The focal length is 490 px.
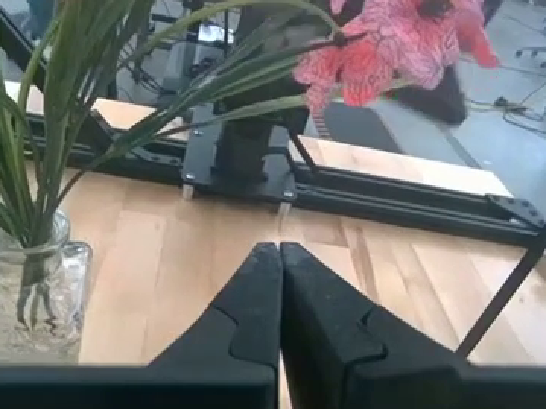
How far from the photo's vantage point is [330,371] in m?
0.07

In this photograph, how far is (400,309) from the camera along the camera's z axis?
0.46 metres

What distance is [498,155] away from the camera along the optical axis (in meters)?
3.08

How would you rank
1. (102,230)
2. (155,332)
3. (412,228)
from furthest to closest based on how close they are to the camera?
(412,228) → (102,230) → (155,332)

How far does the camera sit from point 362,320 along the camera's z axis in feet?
0.24

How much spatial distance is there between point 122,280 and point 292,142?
28.2 cm

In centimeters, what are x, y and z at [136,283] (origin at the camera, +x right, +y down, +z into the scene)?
(-11.4, 6.6, 40.4)

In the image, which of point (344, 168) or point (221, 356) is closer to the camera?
point (221, 356)

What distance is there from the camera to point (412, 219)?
1.904 ft

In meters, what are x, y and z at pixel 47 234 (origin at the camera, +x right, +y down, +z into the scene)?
(-0.113, 0.015, 0.239)

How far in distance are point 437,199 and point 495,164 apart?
8.412 ft

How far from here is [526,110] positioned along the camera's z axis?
3764 mm

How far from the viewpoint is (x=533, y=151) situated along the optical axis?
325.9 cm

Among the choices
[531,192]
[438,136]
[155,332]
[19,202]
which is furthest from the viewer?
[438,136]

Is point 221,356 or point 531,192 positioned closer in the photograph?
point 221,356

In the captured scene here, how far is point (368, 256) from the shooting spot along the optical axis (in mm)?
516

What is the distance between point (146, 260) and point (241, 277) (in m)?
0.36

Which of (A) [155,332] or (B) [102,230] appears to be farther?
(B) [102,230]

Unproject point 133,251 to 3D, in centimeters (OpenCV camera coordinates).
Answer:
(-12.6, 4.2, 43.4)

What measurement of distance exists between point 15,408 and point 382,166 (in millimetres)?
668

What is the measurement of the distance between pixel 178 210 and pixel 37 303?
10.52 inches

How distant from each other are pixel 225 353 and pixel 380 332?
0.073 ft

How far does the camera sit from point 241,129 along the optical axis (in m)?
0.52
